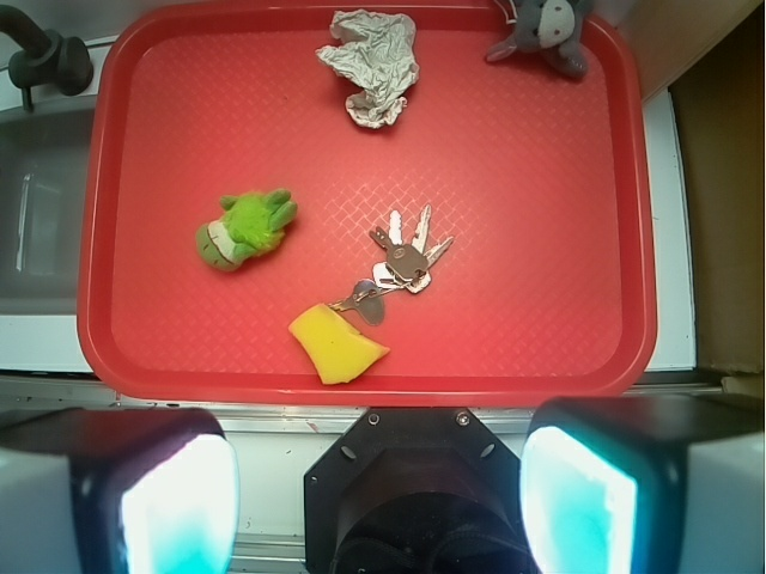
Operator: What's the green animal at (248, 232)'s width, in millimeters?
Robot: About 45 mm across.
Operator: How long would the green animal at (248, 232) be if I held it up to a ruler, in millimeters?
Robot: 71 mm, roughly.
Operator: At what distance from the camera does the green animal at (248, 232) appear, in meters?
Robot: It's about 0.263 m away.
